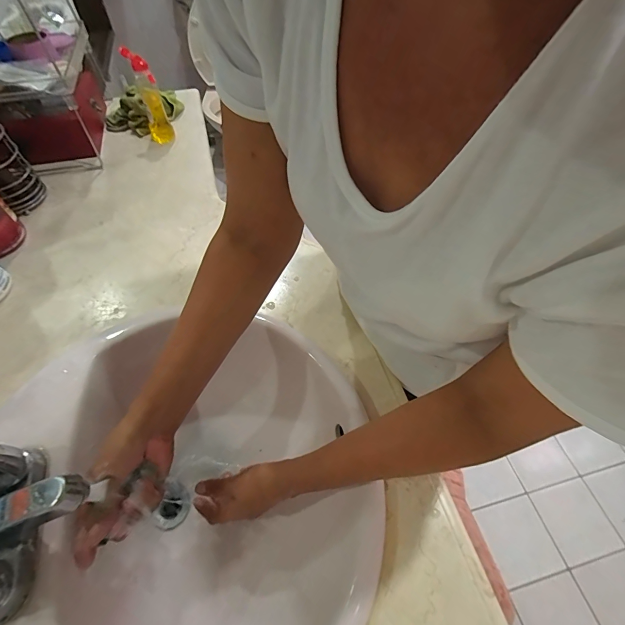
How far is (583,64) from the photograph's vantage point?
0.108 meters

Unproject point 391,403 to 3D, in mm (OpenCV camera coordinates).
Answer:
(103, 120, 454)

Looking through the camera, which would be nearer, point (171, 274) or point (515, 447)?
point (515, 447)

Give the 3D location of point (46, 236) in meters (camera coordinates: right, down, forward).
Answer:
(-0.481, -0.137, 0.627)

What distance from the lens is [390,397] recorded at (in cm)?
45.7

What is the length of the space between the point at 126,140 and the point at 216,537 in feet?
2.782

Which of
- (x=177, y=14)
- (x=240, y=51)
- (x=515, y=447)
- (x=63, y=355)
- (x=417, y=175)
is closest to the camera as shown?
(x=417, y=175)

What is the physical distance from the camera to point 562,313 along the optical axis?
150mm

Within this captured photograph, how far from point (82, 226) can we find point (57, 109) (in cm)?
41.6

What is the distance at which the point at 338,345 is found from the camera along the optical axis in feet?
1.626

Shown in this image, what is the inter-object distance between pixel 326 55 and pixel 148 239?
53.9 centimetres

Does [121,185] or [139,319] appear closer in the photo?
[139,319]

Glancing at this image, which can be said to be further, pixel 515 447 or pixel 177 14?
pixel 177 14

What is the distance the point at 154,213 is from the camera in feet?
2.188

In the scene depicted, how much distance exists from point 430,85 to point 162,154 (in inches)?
31.63

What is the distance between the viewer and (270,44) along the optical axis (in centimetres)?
21.0

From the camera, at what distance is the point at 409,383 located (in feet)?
1.481

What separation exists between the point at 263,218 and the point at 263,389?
0.283 m

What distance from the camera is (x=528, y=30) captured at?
4.63 inches

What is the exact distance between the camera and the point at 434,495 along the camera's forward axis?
386mm

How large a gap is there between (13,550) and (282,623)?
0.886 ft

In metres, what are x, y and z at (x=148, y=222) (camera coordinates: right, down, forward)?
(-0.308, -0.170, 0.649)

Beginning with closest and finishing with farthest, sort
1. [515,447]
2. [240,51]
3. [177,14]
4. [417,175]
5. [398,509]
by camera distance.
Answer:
[417,175] → [240,51] → [515,447] → [398,509] → [177,14]
